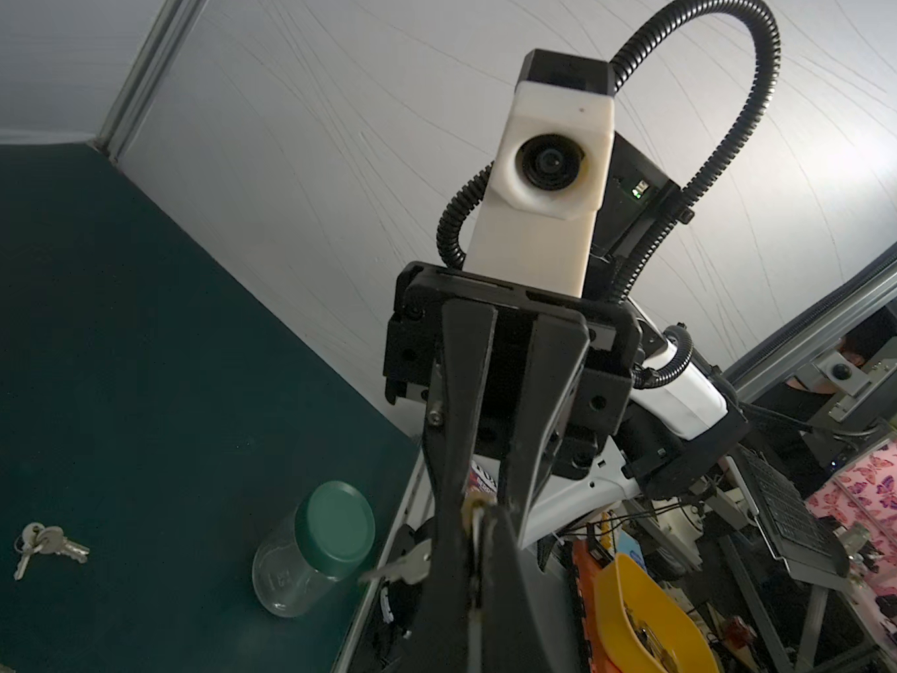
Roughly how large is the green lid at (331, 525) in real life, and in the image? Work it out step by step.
Physical size ~ 8.0 cm
Edges: (305, 499), (364, 558)
Apparent size = sqrt((364 - 305)**2 + (558 - 499)**2) = 83 px
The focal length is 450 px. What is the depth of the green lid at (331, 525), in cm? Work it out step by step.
Depth = focal length * physical size / apparent size = 450 * 8.0 / 83 = 43.4 cm
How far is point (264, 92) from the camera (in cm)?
72.0
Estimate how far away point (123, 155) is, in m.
0.784
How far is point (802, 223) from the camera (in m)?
0.655
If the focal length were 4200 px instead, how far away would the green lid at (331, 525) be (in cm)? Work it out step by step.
Depth = focal length * physical size / apparent size = 4200 * 8.0 / 83 = 404.8 cm
